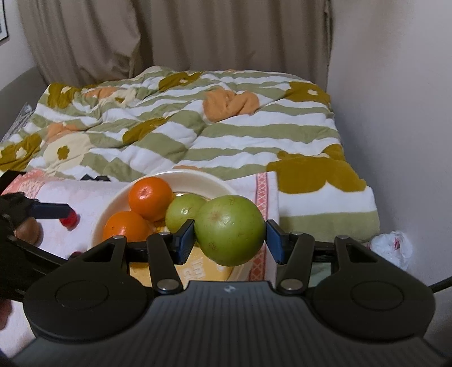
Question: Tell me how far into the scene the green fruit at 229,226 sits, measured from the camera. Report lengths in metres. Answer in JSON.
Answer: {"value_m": 0.117}

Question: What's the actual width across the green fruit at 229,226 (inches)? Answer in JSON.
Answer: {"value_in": 1.7}

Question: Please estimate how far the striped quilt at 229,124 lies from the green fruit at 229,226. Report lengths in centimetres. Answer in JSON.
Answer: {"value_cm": 65.2}

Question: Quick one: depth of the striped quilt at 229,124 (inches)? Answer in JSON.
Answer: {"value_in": 29.0}

